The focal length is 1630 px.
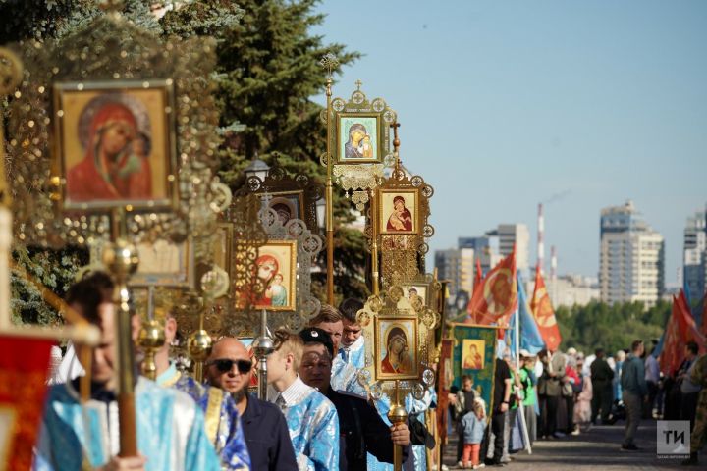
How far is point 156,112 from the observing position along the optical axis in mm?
5219

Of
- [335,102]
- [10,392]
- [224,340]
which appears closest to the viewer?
[10,392]

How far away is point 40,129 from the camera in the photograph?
5.72 metres

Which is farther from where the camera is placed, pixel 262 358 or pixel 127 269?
pixel 262 358

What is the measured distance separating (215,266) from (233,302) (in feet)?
3.19

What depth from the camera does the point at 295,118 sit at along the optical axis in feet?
96.8

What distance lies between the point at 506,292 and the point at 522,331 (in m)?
3.69

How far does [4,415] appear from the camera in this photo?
409cm

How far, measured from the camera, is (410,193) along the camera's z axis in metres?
15.3

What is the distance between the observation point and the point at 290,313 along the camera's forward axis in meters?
10.1

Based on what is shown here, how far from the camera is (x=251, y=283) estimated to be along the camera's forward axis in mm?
8289

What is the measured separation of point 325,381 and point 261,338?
460 millimetres

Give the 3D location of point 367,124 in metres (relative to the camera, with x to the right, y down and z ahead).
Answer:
(0.13, -1.04, 15.23)

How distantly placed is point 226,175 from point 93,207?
21446 mm

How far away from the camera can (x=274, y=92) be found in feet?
96.2

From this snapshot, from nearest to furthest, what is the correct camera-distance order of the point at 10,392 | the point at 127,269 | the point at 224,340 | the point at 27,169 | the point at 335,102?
the point at 10,392
the point at 127,269
the point at 27,169
the point at 224,340
the point at 335,102

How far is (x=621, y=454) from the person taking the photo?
80.8ft

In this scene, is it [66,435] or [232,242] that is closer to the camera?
[66,435]

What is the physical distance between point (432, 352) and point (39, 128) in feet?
25.9

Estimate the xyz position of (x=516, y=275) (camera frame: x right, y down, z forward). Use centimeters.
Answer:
(266, 65, 2652)

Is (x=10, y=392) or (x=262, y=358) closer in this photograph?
(x=10, y=392)

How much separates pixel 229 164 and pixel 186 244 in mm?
21900

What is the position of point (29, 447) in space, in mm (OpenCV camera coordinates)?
(-836, 550, 4215)
